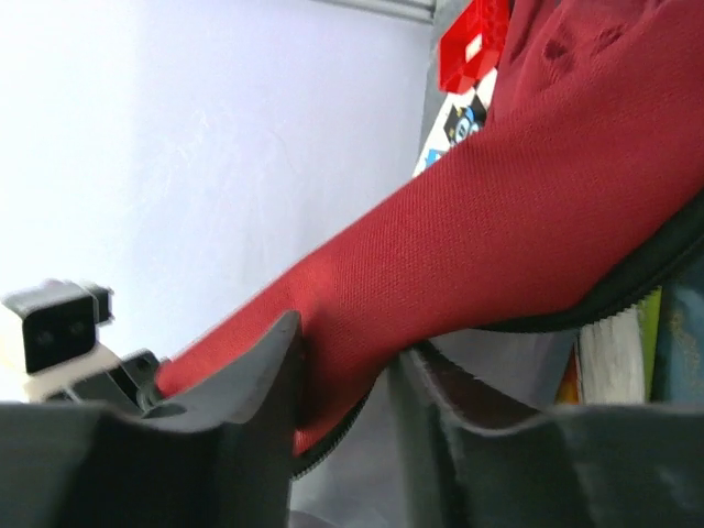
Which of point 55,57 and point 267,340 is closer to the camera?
point 267,340

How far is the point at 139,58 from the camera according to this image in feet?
2.11

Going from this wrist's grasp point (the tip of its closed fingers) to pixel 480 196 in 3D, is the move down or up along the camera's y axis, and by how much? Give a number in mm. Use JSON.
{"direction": "up", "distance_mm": 33}

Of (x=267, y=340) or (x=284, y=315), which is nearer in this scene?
(x=267, y=340)

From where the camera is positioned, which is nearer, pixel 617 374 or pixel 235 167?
pixel 617 374

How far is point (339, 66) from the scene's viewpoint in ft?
2.34

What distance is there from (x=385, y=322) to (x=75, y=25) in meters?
0.70

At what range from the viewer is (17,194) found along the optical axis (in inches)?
24.86

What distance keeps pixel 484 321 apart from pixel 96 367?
24.4 centimetres

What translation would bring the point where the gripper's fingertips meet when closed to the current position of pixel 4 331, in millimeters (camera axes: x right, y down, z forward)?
(-189, 20, 110)

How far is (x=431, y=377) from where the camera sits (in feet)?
0.30

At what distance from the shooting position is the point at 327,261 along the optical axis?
128mm

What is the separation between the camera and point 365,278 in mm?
119

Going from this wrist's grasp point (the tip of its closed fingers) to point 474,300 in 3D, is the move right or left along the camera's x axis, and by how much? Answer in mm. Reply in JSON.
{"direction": "right", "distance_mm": 32}

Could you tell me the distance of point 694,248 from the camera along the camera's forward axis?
11.4 cm

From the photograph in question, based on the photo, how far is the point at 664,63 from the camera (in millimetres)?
105

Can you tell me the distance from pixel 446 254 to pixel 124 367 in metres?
0.23

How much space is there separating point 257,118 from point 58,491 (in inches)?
28.09

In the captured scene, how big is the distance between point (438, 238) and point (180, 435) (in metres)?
0.08

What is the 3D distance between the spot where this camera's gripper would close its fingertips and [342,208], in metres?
0.61

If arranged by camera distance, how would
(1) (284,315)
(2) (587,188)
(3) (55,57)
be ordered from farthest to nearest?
1. (3) (55,57)
2. (1) (284,315)
3. (2) (587,188)

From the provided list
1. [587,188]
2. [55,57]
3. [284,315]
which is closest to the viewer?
[587,188]

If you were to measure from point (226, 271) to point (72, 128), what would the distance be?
0.926 feet

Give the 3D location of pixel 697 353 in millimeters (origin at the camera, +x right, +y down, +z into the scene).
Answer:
(150, 39, 205)

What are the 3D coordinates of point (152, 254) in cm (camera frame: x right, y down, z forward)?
(-29.0, -1.4, 68.8)

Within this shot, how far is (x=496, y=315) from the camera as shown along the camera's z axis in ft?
0.40

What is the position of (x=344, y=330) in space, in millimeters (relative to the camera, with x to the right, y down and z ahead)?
(-2, 17, 123)
